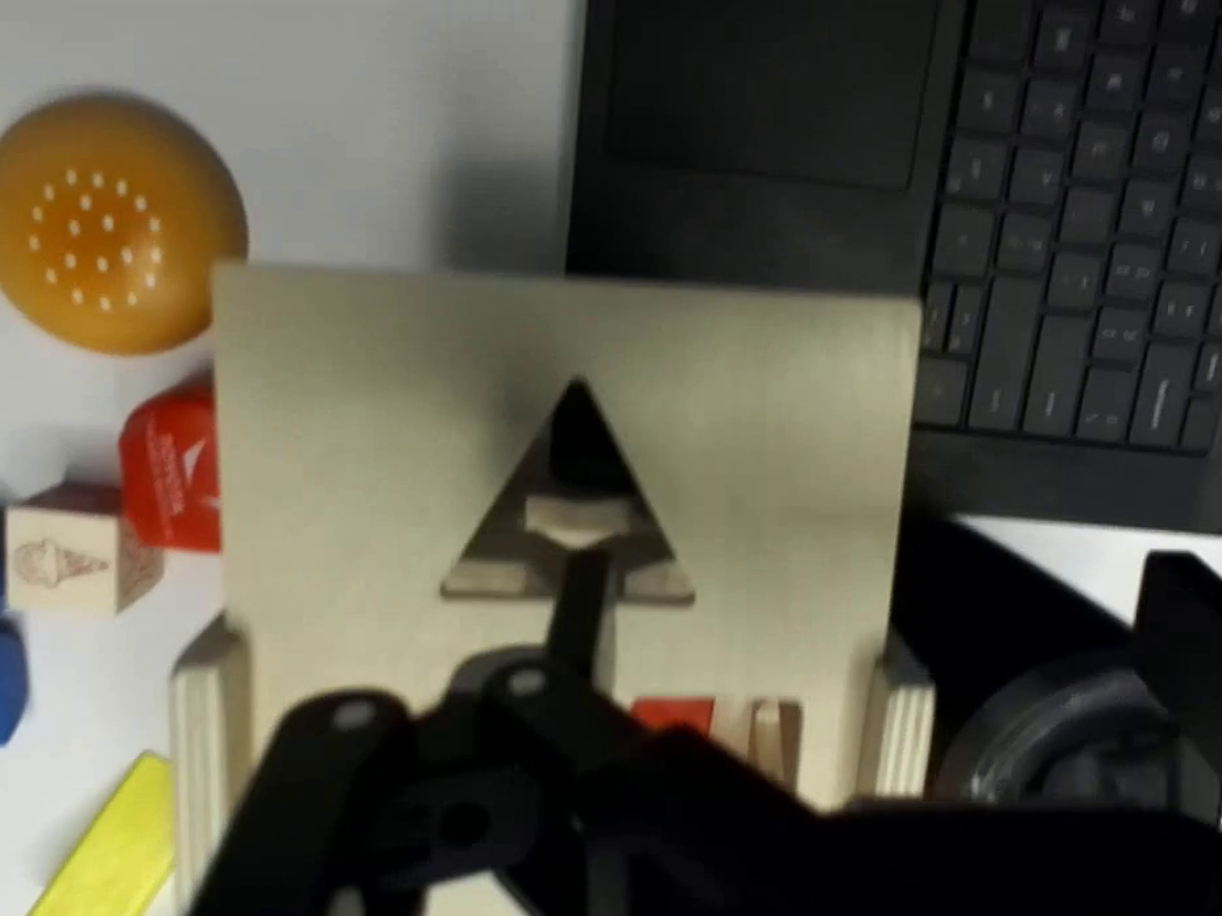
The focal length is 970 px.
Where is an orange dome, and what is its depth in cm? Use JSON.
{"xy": [111, 222], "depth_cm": 26.0}
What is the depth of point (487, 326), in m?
0.165
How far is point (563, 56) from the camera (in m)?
0.276
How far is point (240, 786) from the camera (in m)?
0.172
